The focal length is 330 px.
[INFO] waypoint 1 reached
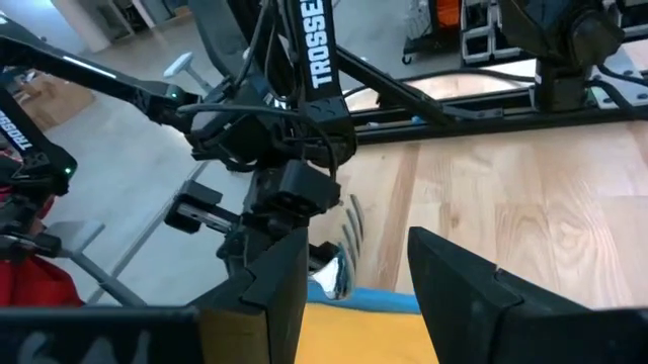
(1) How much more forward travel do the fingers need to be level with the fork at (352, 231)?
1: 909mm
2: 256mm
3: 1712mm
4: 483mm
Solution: 2
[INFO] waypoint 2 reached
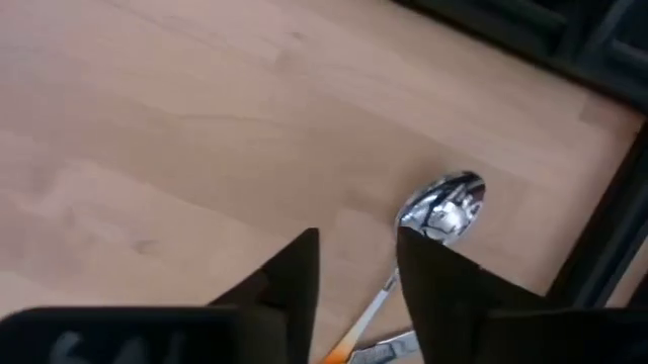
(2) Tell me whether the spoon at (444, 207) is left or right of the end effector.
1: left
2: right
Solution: 2
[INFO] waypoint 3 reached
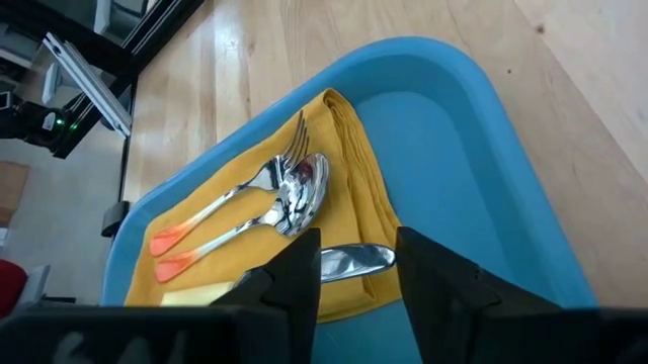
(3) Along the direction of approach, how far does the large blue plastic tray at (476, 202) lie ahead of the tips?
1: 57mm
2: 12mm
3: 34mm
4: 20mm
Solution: 3
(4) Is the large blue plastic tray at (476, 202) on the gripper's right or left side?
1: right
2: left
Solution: 1
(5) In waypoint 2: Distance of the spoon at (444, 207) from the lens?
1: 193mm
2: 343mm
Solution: 1
